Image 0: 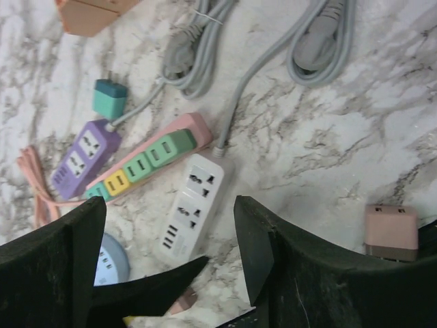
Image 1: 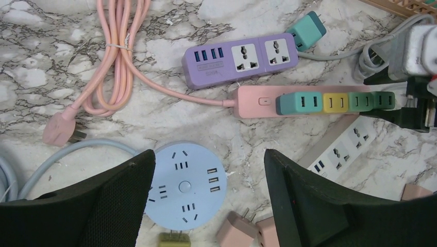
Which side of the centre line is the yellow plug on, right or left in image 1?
right
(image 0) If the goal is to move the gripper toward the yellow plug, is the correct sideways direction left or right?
left
